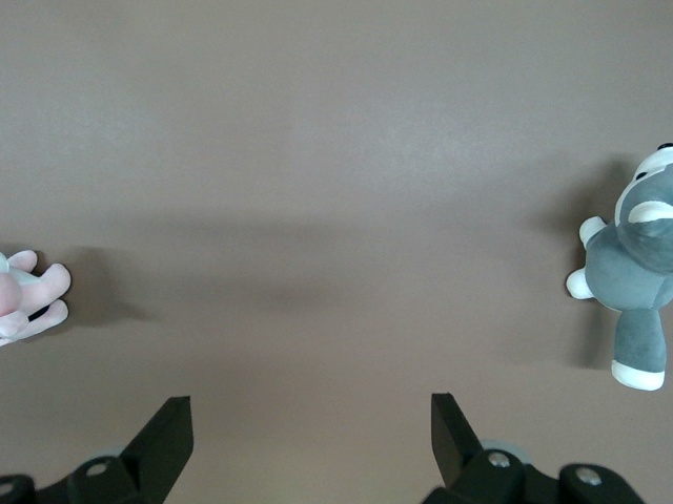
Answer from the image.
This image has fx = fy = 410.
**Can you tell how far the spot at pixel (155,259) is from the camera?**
approx. 58.4 centimeters

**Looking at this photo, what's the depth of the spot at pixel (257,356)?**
approx. 60.0 centimeters

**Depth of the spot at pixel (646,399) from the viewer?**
approx. 57.6 centimeters

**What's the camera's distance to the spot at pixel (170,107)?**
approx. 54.6 centimeters

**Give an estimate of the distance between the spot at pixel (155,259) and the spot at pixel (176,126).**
approx. 19.0 centimeters

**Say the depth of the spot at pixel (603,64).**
approx. 50.6 centimeters

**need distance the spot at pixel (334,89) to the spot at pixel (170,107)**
approx. 22.3 centimeters

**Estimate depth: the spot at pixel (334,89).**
approx. 53.0 centimeters

